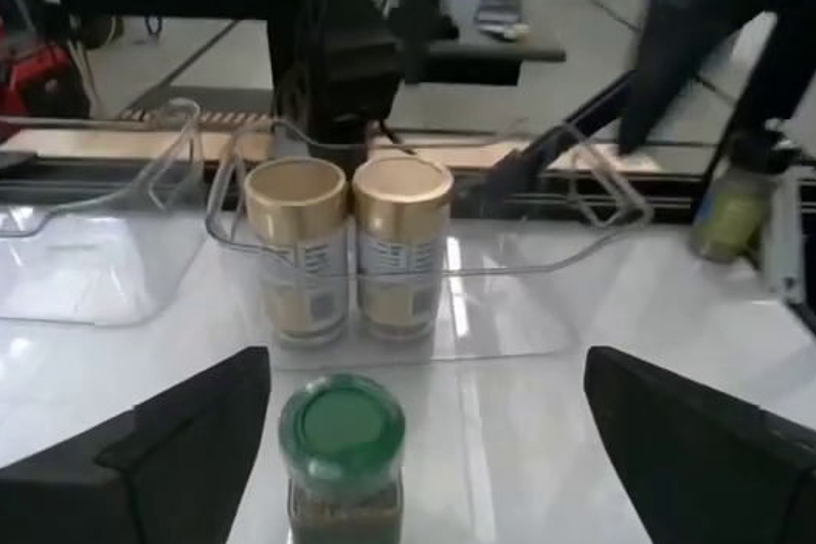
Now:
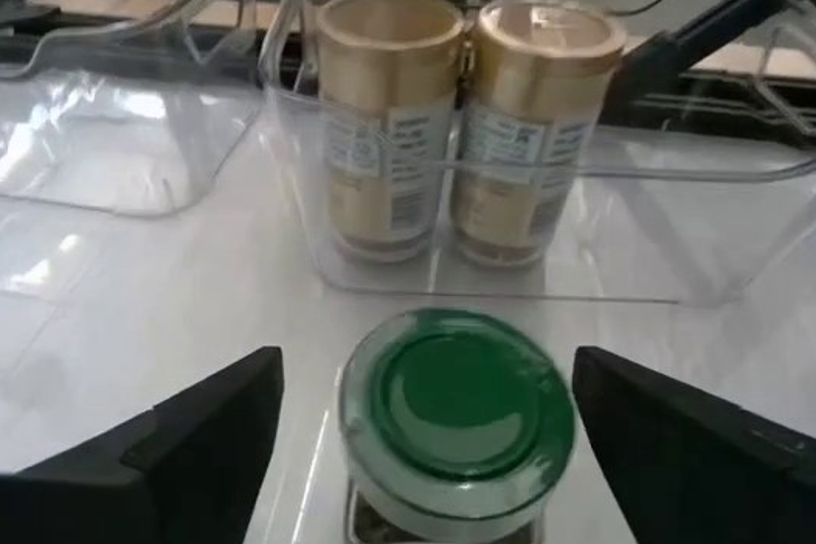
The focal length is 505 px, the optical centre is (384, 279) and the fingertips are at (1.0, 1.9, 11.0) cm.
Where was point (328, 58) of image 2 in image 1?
[253, 211]
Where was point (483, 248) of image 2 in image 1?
[385, 328]
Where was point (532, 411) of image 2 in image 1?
[381, 425]
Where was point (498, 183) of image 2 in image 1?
[385, 283]
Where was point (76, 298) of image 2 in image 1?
[64, 396]
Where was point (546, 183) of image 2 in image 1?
[416, 282]
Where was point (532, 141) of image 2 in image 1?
[401, 254]
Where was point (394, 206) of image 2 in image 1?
[313, 305]
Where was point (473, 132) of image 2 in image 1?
[362, 249]
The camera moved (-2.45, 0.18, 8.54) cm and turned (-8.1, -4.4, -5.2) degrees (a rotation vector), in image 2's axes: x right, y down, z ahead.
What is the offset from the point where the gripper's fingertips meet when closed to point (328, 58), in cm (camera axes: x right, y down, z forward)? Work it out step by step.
Match in image 1: (253, 211)
Lens distortion: small
With the camera's turn undone = (253, 211) rotated by (8.1, 4.4, 5.2) degrees = (300, 128)
Shift in y = 128 - 58 = 70 px
Pixels from centre = 128 - 279 = -151 px
Depth = (focal length · move down - pixels from centre · move ahead) / shift = (505 · 0.18 - (-151) · 8.54) / 70 = (90.9 - (-1289.54)) / 70 = 1380.44 / 70 = 19.7 cm
Right of the camera = (x - centre x) · depth / focal length = (328 - 384) · 19.7 / 505 = -2.2 cm
Down from the camera = (y - centre y) · depth / focal length = (58 - 279) · 19.7 / 505 = -8.6 cm
Offset = (right, down, depth) - fingertips = (-2.2, -8.6, 19.7) - (1.0, 1.9, 11.0) = (-3.2, -10.5, 8.7) cm
Between the fingers? no
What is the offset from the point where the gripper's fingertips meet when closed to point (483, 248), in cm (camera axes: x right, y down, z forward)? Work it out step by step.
Match in image 1: (385, 328)
Lens distortion: small
With the camera's turn undone = (385, 328) rotated by (8.1, 4.4, 5.2) degrees = (423, 258)
Shift in x = 423 - 483 = -60 px
Pixels from centre = 423 - 384 = 39 px
Depth = (focal length · move right - pixels from centre · move ahead) / shift = (505 · (-2.45) - 39 · 8.54) / (-60) = (-1237.25 - 333.06) / (-60) = -1570.31 / (-60) = 26.2 cm
Right of the camera = (x - centre x) · depth / focal length = (483 - 384) · 26.2 / 505 = 5.1 cm
Down from the camera = (y - centre y) · depth / focal length = (248 - 279) · 26.2 / 505 = -1.6 cm
Offset = (right, down, depth) - fingertips = (5.1, -1.6, 26.2) - (1.0, 1.9, 11.0) = (4.1, -3.5, 15.2) cm
Between the fingers? no
